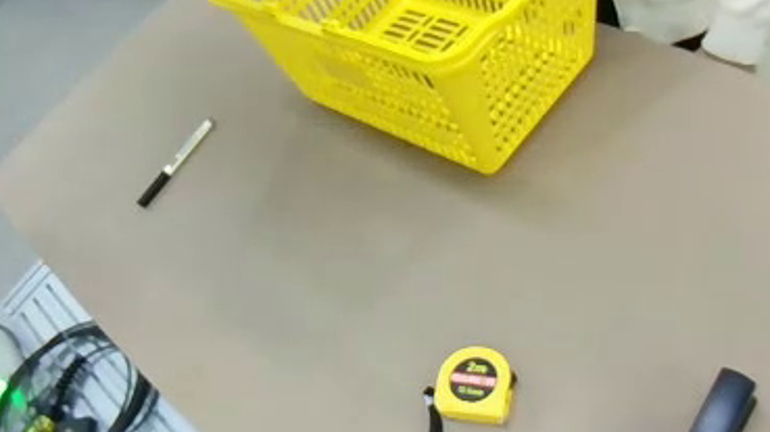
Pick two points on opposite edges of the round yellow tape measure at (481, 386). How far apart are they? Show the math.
Physical size ≈ 7.4 cm
Endpoints: (431, 414), (511, 370)
Size in pixels = √((511 − 431)² + (414 − 370)²) = 91 px
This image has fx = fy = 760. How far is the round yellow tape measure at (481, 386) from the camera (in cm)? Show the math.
Distance = focal length × physical size ÷ size in pixels = 760 × 7.4 ÷ 91 = 61.8 cm
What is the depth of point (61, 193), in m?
0.937
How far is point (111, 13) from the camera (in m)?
3.090
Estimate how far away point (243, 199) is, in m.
0.813
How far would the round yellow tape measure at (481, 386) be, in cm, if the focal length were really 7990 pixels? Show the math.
Distance = focal length × physical size ÷ size in pixels = 7990 × 7.4 ÷ 91 = 649.7 cm
